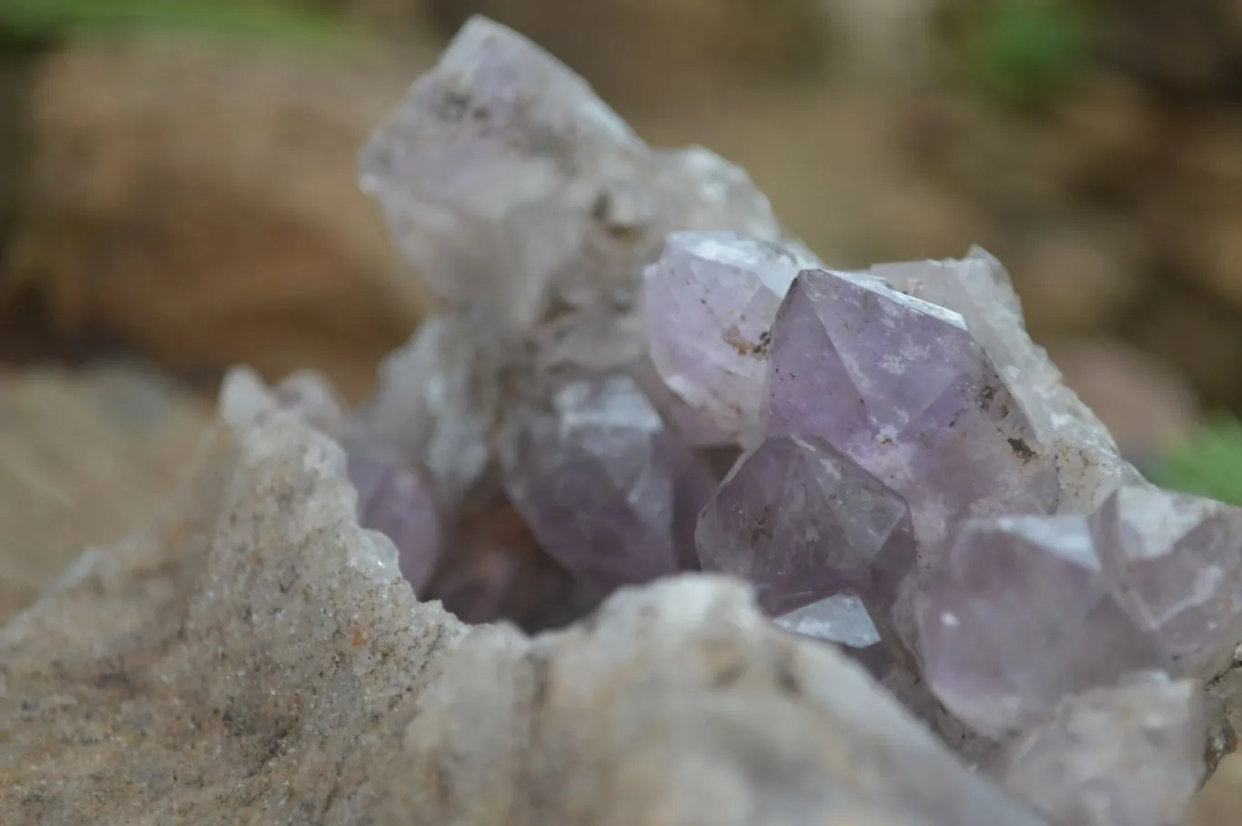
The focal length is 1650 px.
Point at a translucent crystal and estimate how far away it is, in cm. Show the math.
Pixel: (538, 196)
Opposite edges: (393, 118), (776, 234)
Size in pixels = sqrt((776 - 393)^2 + (234 - 118)^2) = 400 px
Physical size ≈ 3.2 cm
Distance from the camera = focal length * physical size / size in pixels = 1650 * 3.2 / 400 = 13.2 cm
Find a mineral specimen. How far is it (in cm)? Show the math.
Pixel: (904, 400)
Opposite edges: (782, 303), (1051, 509)
Size in pixels = sqrt((1051 - 782)^2 + (509 - 303)^2) = 339 px
Physical size ≈ 2.2 cm
Distance from the camera = focal length * physical size / size in pixels = 1650 * 2.2 / 339 = 10.7 cm
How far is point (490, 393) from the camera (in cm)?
13.6
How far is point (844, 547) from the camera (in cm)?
10.4
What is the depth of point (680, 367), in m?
0.117
